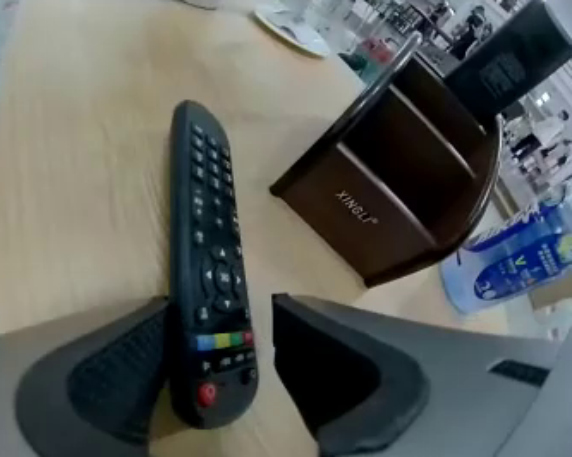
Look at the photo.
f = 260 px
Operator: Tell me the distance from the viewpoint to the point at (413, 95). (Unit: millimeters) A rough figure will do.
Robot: 180 millimeters
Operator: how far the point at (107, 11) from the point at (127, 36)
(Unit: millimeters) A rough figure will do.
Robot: 53 millimeters
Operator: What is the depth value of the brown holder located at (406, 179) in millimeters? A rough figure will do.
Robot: 180 millimeters
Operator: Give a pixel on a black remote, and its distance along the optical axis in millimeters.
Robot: (198, 201), 117 millimeters
